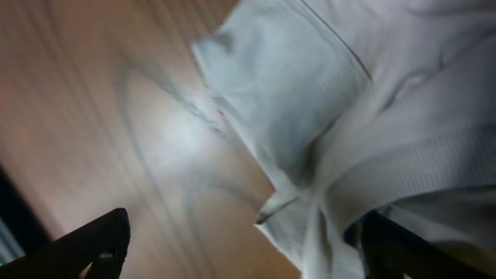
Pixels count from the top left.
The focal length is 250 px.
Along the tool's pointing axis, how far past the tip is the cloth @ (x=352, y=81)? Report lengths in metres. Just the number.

0.063

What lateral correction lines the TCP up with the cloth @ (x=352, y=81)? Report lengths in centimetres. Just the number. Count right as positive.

5.7

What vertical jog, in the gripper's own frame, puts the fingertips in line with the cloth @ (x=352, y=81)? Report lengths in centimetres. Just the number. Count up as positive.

4.3

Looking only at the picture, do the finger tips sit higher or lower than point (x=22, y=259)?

higher

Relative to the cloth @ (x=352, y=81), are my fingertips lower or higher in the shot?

lower

